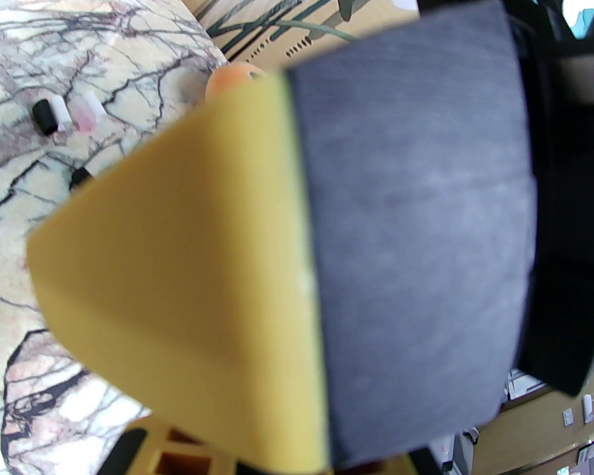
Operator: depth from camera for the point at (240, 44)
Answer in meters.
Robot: The point at (240, 44) sits about 0.585 meters away.
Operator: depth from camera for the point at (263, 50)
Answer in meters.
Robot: The point at (263, 50) sits about 0.579 meters away.
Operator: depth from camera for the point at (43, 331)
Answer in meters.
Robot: The point at (43, 331) sits about 0.168 meters away.
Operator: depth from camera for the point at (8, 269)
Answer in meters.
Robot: The point at (8, 269) sits about 0.160 meters away.
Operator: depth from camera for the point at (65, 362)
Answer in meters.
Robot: The point at (65, 362) sits about 0.171 meters away.
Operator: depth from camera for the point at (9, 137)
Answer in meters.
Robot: The point at (9, 137) sits about 0.184 meters away.
